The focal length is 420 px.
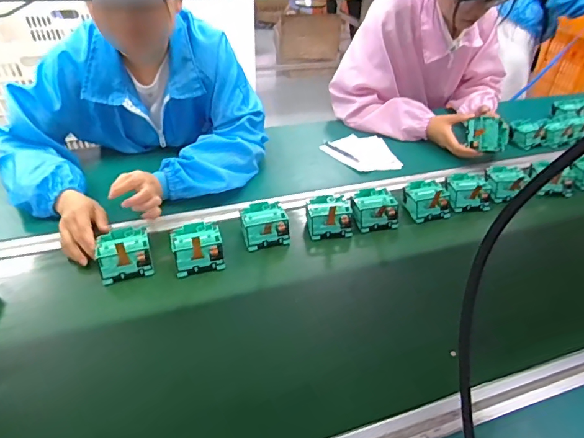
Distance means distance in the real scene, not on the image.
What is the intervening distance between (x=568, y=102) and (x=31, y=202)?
122.0 centimetres

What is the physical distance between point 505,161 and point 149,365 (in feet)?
2.59

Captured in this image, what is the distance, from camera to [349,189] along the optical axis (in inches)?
30.61

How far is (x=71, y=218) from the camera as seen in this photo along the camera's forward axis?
652 millimetres

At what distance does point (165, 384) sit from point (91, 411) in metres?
0.09

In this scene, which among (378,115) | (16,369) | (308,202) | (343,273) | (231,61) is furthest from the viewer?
(378,115)

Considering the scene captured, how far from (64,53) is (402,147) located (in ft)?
2.31

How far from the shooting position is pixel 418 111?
95.3cm

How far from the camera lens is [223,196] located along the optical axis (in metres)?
0.84

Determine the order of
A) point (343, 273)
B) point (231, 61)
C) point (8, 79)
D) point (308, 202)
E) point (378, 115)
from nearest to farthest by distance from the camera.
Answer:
point (343, 273), point (308, 202), point (231, 61), point (378, 115), point (8, 79)

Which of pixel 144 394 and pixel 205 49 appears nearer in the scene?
pixel 144 394

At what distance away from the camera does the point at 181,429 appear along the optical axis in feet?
1.89

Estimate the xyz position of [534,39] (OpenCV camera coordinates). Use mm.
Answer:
(807, -598, 1358)

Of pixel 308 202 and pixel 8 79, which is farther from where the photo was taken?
pixel 8 79

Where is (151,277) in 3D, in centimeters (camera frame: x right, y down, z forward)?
(-21.2, 8.8, 63.6)

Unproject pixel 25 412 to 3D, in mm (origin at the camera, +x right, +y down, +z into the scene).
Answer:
(-328, 238, 524)

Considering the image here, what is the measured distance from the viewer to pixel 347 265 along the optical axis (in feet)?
2.20

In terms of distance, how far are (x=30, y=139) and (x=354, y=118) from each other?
677mm

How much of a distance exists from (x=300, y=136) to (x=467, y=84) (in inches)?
19.85

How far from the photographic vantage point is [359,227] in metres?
0.72

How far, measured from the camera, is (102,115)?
82.0 cm

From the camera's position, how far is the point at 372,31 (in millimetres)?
970

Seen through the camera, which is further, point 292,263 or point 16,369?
point 292,263
